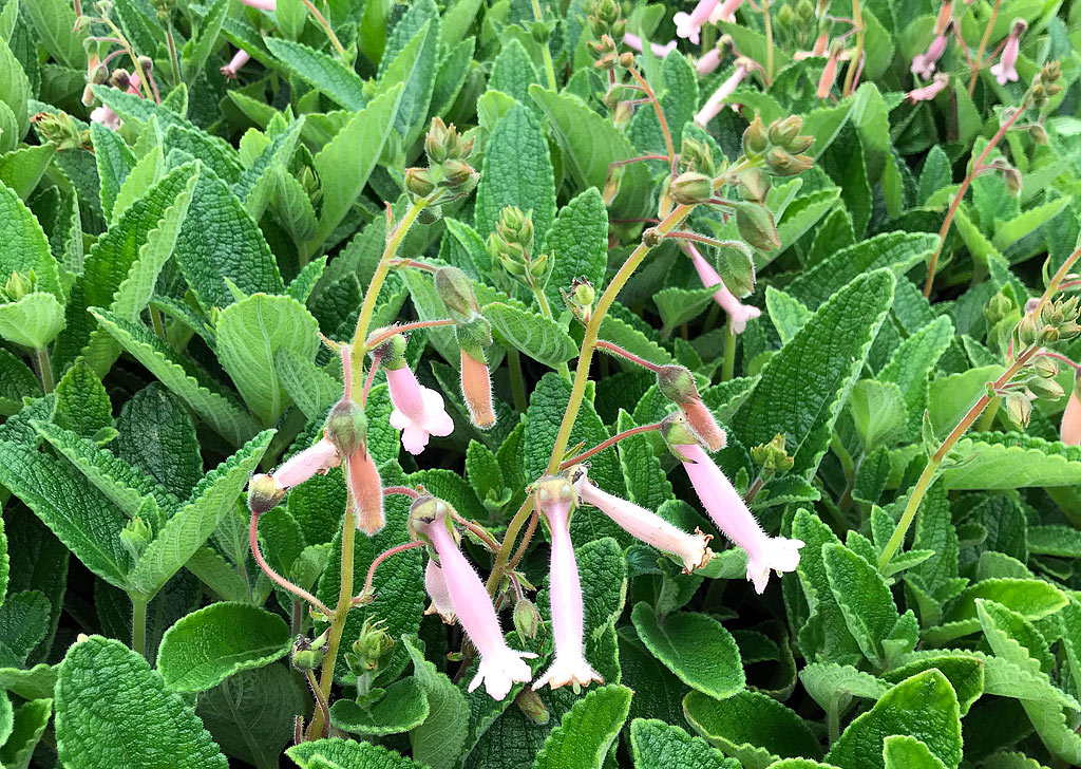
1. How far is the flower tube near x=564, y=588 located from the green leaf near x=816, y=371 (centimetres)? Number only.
10.2
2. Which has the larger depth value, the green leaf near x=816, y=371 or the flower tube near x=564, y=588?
green leaf
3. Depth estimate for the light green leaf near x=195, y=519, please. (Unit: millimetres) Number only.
288
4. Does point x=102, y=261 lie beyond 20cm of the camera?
yes
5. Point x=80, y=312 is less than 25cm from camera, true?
no
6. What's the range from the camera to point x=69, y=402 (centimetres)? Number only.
32.9
